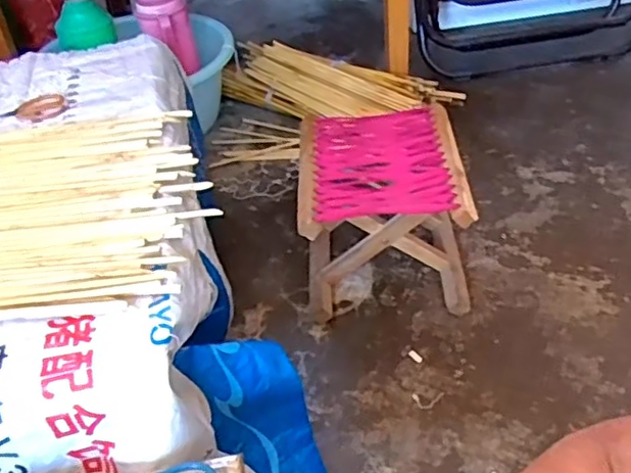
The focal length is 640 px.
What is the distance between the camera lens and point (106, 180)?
0.88m

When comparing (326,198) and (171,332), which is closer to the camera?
(171,332)

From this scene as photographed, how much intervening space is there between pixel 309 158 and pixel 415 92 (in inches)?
20.54

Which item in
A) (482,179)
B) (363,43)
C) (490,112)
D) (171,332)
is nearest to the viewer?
(171,332)

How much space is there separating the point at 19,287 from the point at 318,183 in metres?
0.46

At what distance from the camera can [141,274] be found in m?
0.74

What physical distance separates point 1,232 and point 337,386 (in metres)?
0.52

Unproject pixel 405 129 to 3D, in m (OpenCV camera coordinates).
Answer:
(0.152, -0.180, 1.073)

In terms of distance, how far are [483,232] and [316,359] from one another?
0.41m

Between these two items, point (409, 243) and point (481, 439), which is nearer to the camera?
point (481, 439)

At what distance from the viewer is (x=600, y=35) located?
163.0cm

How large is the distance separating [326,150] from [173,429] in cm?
56.4

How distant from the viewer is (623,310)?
1034 millimetres

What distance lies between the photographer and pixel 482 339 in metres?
1.02

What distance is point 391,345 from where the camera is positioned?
40.18 inches

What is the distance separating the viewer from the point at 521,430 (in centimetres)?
88.8

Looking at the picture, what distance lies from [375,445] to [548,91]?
3.471 feet

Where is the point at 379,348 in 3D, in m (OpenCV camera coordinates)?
(0.102, 0.179, 1.020)

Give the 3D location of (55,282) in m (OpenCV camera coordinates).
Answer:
(-0.299, 0.053, 0.732)

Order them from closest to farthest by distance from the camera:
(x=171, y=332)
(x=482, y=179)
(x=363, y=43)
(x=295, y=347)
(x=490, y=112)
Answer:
(x=171, y=332) < (x=295, y=347) < (x=482, y=179) < (x=490, y=112) < (x=363, y=43)

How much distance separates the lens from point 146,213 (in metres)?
0.82

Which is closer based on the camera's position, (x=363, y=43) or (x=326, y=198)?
(x=326, y=198)

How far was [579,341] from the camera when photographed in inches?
38.96
